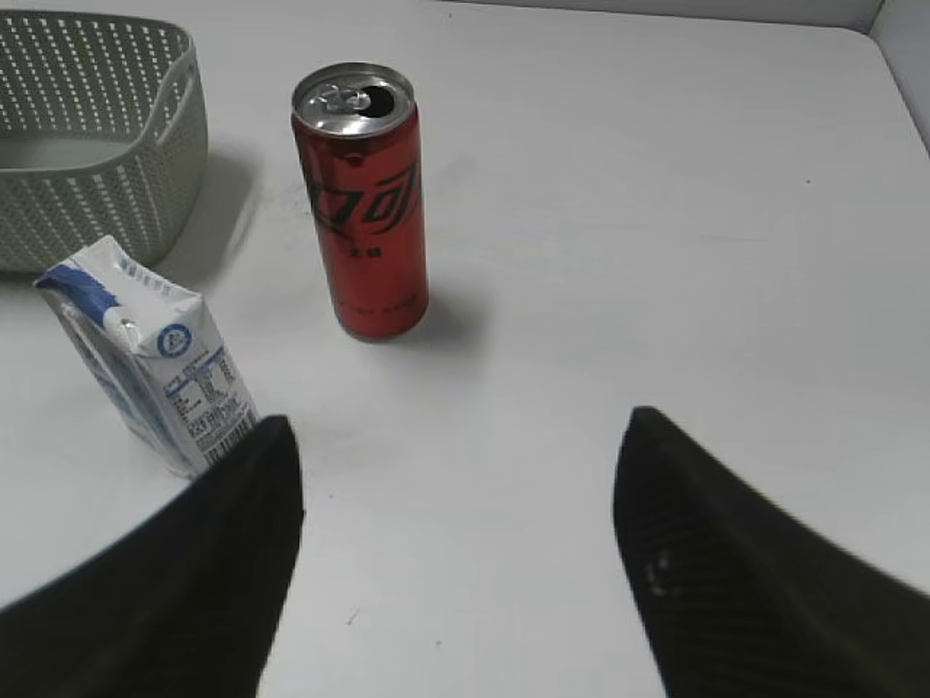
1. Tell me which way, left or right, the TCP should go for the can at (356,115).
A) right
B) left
B)
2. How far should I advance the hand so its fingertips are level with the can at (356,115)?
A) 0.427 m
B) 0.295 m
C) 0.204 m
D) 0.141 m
C)
